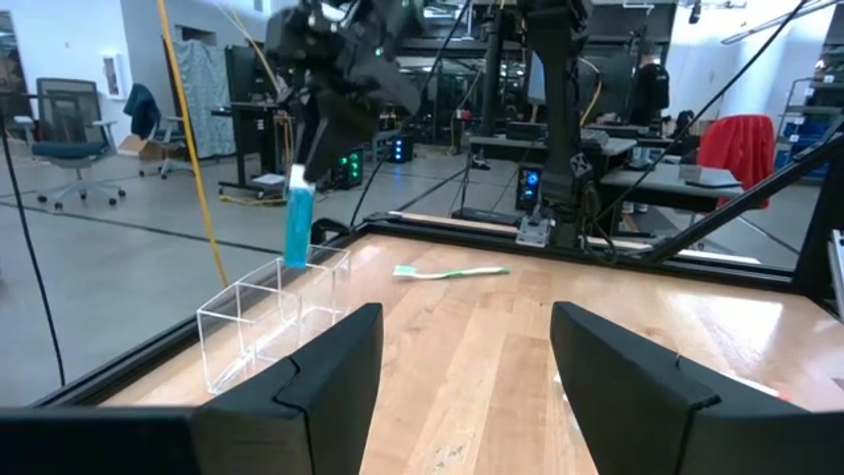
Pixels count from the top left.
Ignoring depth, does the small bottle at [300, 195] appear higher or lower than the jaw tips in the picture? In the picture, the small bottle at [300, 195] appears higher than the jaw tips.
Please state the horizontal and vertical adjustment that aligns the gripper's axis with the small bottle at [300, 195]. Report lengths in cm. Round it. Move the gripper 12 cm left and 3 cm down.
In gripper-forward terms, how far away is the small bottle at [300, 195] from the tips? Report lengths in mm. Approximately 266 mm.
